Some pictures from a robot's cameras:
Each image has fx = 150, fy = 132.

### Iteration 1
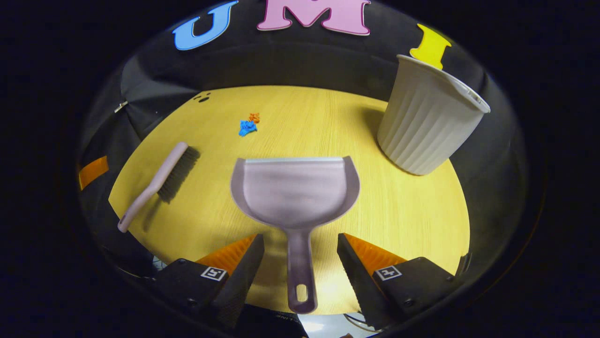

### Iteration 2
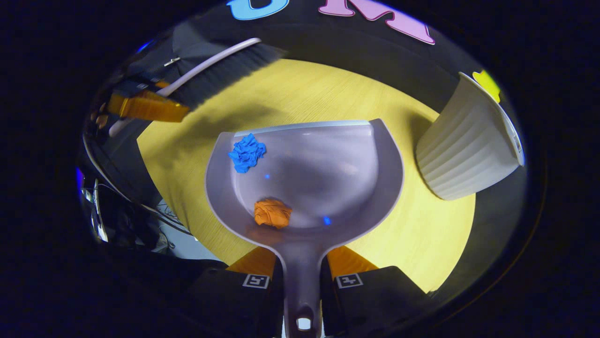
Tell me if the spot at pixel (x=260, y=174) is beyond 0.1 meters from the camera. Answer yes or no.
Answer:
yes
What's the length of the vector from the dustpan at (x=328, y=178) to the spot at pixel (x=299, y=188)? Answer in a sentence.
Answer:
Going straight from the dustpan at (x=328, y=178) to the spot at pixel (x=299, y=188) covers 0.037 meters.
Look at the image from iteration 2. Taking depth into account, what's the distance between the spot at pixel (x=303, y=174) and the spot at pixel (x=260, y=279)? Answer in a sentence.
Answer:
Between the spot at pixel (x=303, y=174) and the spot at pixel (x=260, y=279), the distance is 0.137 meters.
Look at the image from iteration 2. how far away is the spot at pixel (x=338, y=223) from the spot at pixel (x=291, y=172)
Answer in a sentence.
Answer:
distance from the spot at pixel (x=291, y=172) to the spot at pixel (x=338, y=223) is roughly 0.087 meters
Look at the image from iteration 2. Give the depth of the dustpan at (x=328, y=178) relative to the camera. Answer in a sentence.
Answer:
Relative to the camera, the dustpan at (x=328, y=178) sits at a depth of 0.175 meters.
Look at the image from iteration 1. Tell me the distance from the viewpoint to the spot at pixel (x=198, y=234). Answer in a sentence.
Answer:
The spot at pixel (x=198, y=234) has a depth from the camera of 0.181 meters.
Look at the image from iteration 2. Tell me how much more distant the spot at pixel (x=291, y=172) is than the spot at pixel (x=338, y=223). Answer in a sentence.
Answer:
The difference in camera distance, the spot at pixel (x=291, y=172) minus the spot at pixel (x=338, y=223), is 0.031 meters.
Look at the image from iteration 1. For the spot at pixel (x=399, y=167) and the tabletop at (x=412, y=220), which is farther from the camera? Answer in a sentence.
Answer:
Given the spot at pixel (x=399, y=167) and the tabletop at (x=412, y=220), the farther one from the lens is the spot at pixel (x=399, y=167).
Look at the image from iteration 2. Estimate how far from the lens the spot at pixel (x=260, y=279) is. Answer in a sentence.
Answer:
The spot at pixel (x=260, y=279) sits 0.064 meters from the camera.
